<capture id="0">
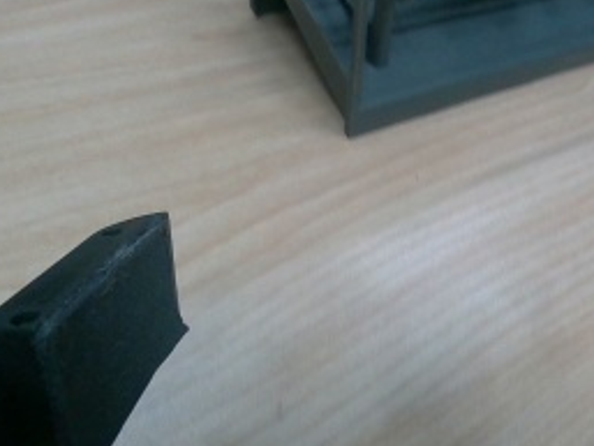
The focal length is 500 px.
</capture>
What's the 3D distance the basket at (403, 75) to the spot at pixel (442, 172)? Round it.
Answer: about 4 cm
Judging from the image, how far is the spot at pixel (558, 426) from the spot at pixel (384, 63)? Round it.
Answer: about 13 cm
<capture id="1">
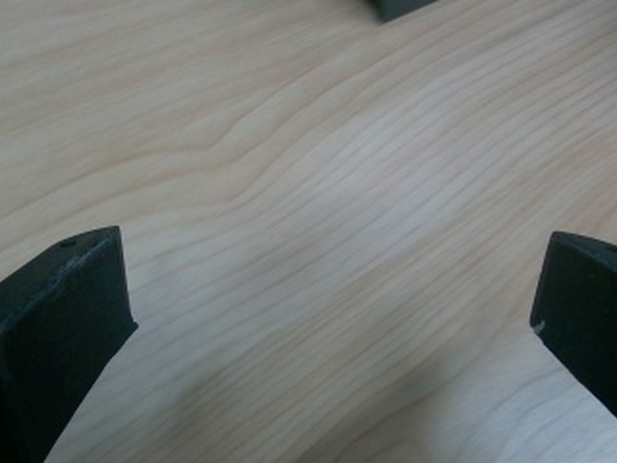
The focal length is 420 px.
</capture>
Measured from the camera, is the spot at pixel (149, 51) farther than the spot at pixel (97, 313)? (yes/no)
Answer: yes
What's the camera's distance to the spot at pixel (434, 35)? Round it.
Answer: about 19 cm
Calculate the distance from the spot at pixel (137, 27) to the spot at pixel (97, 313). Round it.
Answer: about 16 cm
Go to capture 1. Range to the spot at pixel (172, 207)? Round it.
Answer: about 14 cm
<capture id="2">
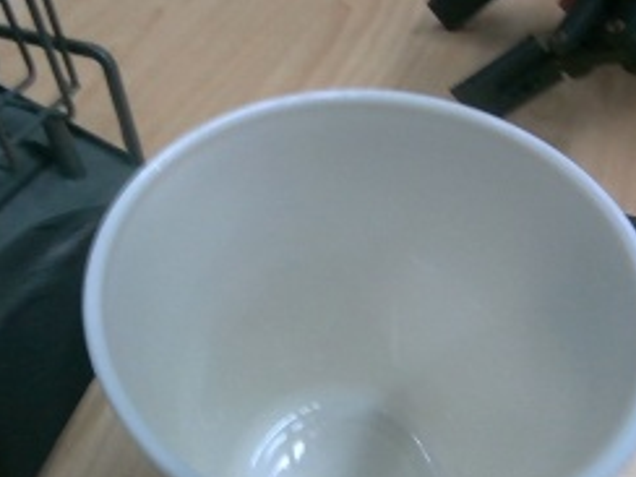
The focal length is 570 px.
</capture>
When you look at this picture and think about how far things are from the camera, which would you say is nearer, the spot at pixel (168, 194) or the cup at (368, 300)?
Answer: the spot at pixel (168, 194)
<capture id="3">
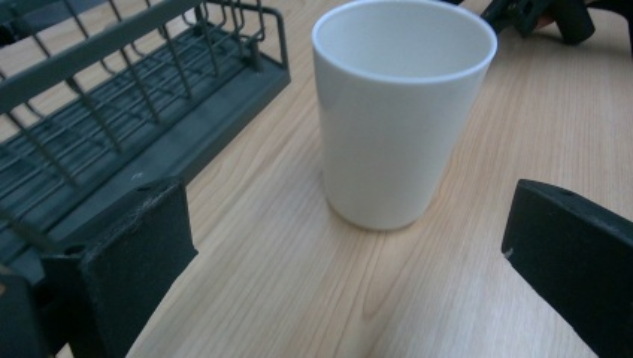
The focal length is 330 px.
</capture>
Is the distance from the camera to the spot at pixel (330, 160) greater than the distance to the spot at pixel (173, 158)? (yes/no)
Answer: no
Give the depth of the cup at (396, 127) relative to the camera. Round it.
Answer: about 12 cm
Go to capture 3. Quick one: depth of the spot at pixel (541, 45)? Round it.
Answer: about 31 cm
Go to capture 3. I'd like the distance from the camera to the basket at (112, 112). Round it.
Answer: about 22 cm
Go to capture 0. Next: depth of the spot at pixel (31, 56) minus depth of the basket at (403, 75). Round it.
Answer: about 3 cm
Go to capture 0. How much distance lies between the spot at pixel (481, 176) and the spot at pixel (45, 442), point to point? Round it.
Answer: about 15 cm
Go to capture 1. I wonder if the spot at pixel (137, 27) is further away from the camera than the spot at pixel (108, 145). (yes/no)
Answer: yes
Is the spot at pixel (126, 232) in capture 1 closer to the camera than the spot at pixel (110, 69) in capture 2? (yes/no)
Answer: yes
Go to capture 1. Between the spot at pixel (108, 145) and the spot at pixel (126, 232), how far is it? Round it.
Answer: about 4 cm
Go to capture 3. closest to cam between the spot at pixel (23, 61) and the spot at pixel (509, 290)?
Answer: the spot at pixel (509, 290)
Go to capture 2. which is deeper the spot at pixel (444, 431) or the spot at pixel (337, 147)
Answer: the spot at pixel (444, 431)
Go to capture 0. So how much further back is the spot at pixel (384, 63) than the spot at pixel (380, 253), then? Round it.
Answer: about 3 cm
